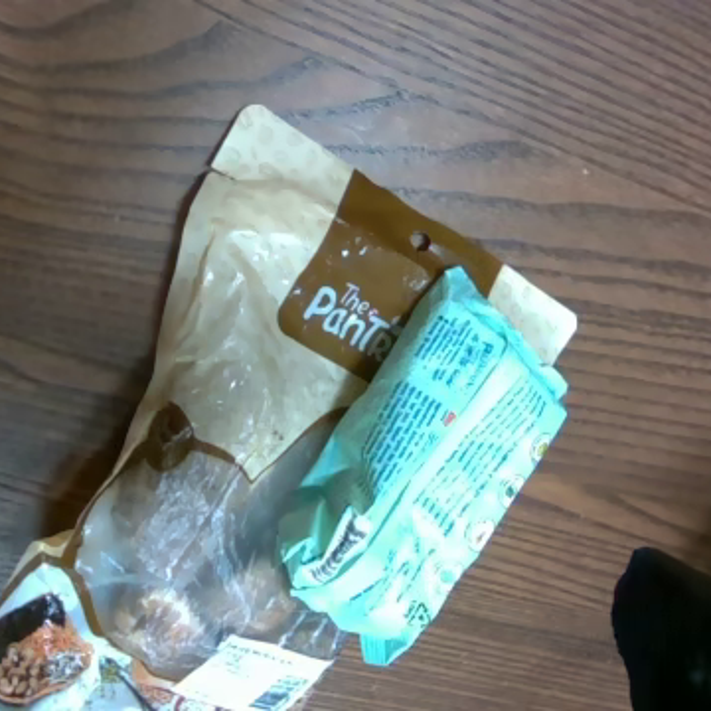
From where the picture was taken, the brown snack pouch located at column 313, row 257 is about 0.214 m away.
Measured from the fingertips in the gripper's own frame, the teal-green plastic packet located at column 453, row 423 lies 0.061 m to the right, 0.042 m down and 0.112 m forward.
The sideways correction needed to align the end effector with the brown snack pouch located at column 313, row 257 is 0.014 m to the right.
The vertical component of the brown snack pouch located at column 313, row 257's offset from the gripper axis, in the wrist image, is 0.008 m up.
